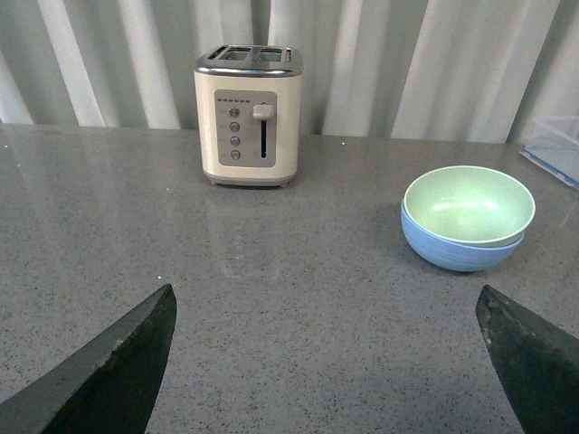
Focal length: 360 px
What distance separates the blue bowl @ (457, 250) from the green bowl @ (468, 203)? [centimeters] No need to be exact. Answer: 12 centimeters.
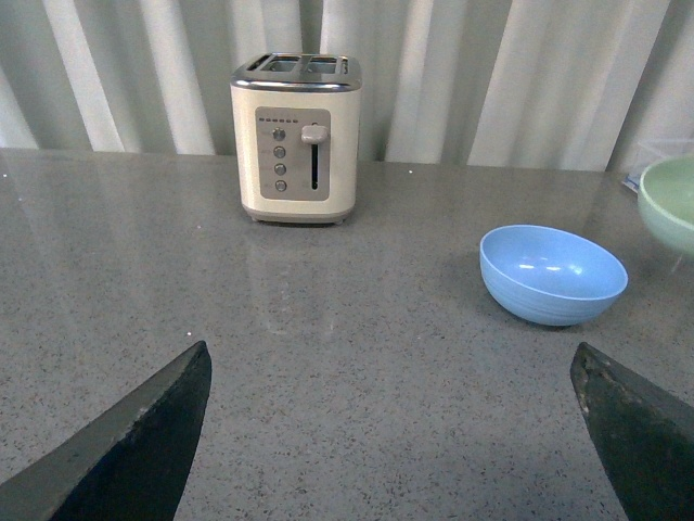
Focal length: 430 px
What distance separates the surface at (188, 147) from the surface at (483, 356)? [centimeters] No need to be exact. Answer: 65 centimeters.
